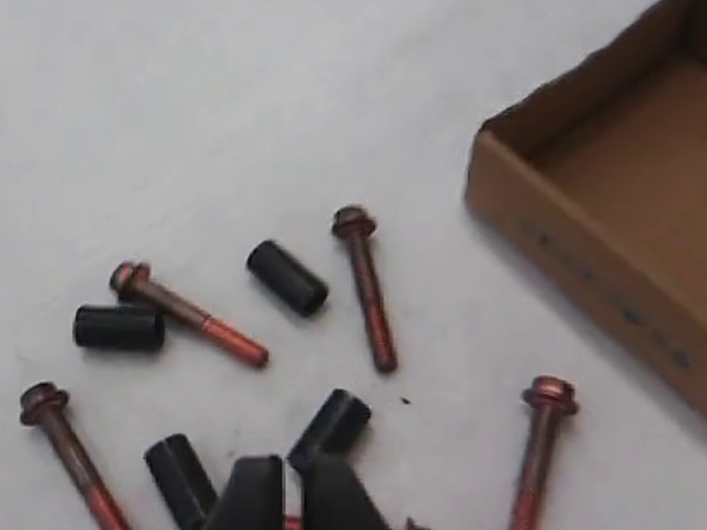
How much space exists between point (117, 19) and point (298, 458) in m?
0.248

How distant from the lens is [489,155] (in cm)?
32.8

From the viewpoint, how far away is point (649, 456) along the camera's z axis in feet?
1.035

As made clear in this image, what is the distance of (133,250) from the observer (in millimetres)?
355

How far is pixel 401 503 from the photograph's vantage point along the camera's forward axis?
307mm

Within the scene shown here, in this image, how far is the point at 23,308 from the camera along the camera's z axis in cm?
34.2

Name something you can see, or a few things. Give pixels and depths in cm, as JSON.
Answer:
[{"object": "scattered bolts", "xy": [188, 314], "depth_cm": 33.2}, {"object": "box", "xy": [627, 296], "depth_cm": 31.4}]

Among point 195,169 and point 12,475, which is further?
point 195,169

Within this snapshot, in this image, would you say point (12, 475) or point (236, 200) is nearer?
point (12, 475)

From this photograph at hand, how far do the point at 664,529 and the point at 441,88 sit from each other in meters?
0.207

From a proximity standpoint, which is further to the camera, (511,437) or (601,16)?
(601,16)

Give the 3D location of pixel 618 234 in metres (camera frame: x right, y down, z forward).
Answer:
(0.108, -0.012, 0.355)

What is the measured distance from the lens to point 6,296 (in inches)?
13.55

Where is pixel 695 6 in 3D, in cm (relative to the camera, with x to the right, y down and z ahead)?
(15.3, -11.6, 39.3)

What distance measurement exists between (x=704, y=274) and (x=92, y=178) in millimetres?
261

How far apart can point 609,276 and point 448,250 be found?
0.222ft

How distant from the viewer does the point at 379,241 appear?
1.169 ft

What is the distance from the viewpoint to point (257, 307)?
1.124 feet
